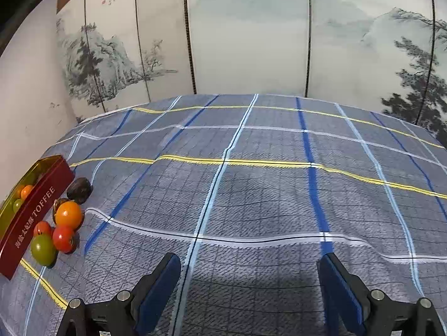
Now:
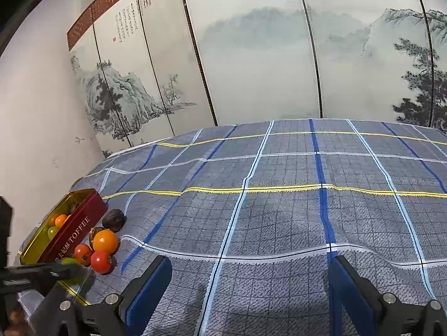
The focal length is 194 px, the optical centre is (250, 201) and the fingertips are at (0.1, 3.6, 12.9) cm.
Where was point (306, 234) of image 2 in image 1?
[296, 218]
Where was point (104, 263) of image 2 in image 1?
[66, 241]
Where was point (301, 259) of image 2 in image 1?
[291, 245]
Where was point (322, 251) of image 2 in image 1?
[314, 239]
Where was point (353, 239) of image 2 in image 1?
[346, 228]
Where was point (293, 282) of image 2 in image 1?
[283, 273]
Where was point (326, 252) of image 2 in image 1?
[320, 241]
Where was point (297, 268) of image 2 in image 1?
[286, 255]
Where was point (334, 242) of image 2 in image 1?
[328, 232]
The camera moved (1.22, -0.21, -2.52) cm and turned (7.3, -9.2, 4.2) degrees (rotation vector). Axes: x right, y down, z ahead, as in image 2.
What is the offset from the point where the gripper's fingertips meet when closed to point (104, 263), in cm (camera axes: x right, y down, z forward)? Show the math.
Same point in image 1: (66, 241)
Lens distortion: too large to triangulate
Depth ≈ 17.5 cm
Right of the camera ≈ -17.7 cm
Down from the camera ≈ 7.5 cm
Offset = (right, down, depth) - fingertips = (-17.7, 7.5, 17.5) - (0.1, 3.6, 12.9) = (-17.8, 3.9, 4.6) cm
Would closing now pinch that exact spot? no
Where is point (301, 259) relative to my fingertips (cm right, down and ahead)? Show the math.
Same point in image 1: (291, 245)
Lens distortion: small
Without the rotation = (291, 245) rotated by (-7.3, 9.2, -4.2) degrees = (332, 270)
Shift in x = 332 - 301 = 31 px
Pixels from centre = 332 - 250 = 82 px
Depth = (focal length × move right - pixels from centre × move ahead) / shift = (194 × 1.22 - 82 × (-2.52)) / 31 = (236.68 - (-206.64)) / 31 = 443.32 / 31 = 14.3 cm
Right of the camera ≈ 4.0 cm
Down from the camera ≈ 4.5 cm
Offset = (right, down, depth) - fingertips = (4.0, 4.5, 14.3) - (0.1, 3.6, 12.9) = (3.9, 0.9, 1.4) cm
Would closing now pinch that exact spot? maybe
